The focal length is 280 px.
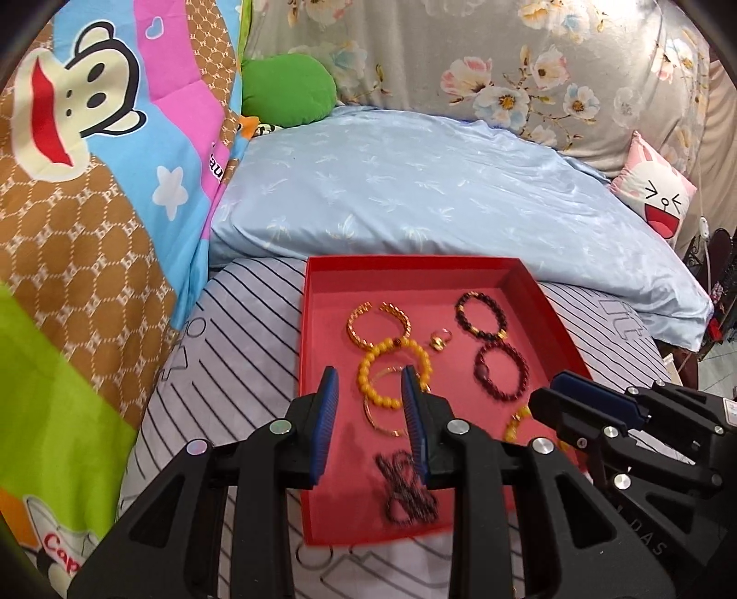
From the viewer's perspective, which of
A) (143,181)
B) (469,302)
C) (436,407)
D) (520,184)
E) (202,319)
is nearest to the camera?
(436,407)

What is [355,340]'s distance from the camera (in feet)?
0.840

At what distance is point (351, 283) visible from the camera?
0.962ft

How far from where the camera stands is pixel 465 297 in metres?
0.305

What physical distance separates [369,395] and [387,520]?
10.1 centimetres

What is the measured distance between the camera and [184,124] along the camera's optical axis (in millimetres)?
256

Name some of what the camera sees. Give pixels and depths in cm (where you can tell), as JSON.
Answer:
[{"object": "gold bangle", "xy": [357, 322]}, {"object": "pink rabbit cushion", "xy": [653, 194]}, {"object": "cartoon monkey quilt", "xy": [92, 161]}, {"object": "red tray", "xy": [318, 295], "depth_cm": 29.5}, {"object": "green cushion", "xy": [286, 87], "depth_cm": 62.6}, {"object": "light blue pillow", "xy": [414, 184], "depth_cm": 43.6}]

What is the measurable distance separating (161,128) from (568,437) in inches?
17.21

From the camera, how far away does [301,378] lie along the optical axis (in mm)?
180

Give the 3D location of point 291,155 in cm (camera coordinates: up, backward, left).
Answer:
(28.6, -49.7, 15.2)

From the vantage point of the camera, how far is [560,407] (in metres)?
0.100

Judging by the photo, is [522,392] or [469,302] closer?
[522,392]

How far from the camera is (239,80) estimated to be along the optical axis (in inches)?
17.36

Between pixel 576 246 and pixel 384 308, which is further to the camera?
pixel 576 246

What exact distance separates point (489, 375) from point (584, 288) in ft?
0.854

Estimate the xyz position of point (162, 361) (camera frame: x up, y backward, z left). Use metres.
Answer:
(-0.062, -0.224, 0.206)

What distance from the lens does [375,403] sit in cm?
21.8

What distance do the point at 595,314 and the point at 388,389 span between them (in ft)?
1.062
